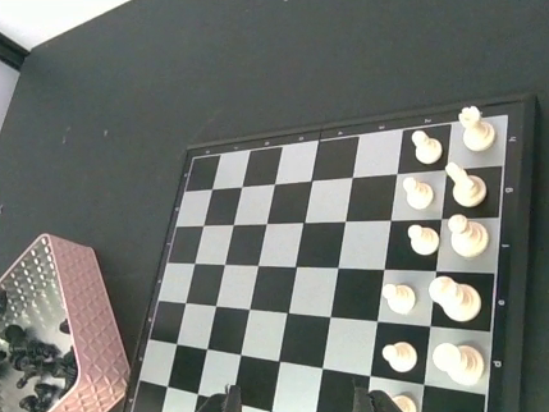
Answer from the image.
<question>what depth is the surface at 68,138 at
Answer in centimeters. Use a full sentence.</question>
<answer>The surface at 68,138 is at a depth of 62.1cm.</answer>
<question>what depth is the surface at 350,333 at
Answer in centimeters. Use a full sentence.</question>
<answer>The surface at 350,333 is at a depth of 29.4cm.</answer>
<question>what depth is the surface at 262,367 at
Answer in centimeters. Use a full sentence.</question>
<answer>The surface at 262,367 is at a depth of 32.0cm.</answer>
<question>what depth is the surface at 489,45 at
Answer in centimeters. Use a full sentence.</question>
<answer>The surface at 489,45 is at a depth of 33.3cm.</answer>
